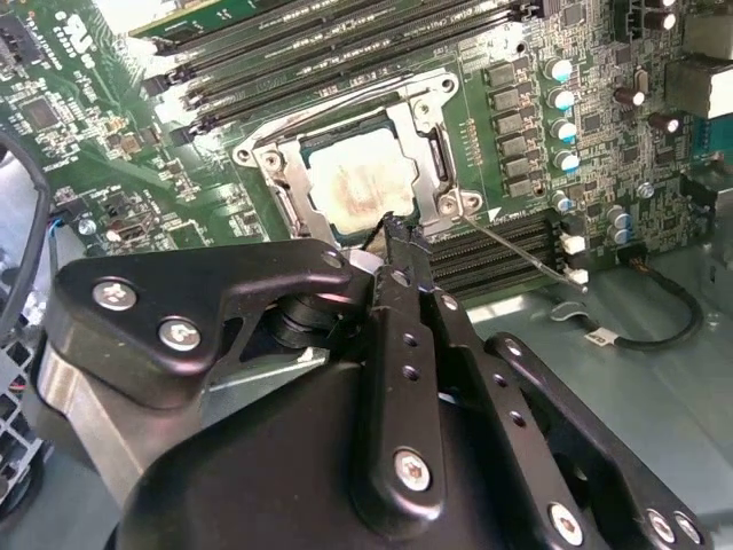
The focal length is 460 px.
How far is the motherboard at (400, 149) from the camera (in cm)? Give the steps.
Real span ≈ 30.4 cm
Edge pixels: (31, 149), (708, 149)
Span in the image = 708 − 31 = 677 px
Depth = focal length × real span / span in the image = 460 × 30.4 / 677 = 20.7 cm
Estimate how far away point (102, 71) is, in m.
0.184
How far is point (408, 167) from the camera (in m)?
0.203
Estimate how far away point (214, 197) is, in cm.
21.4
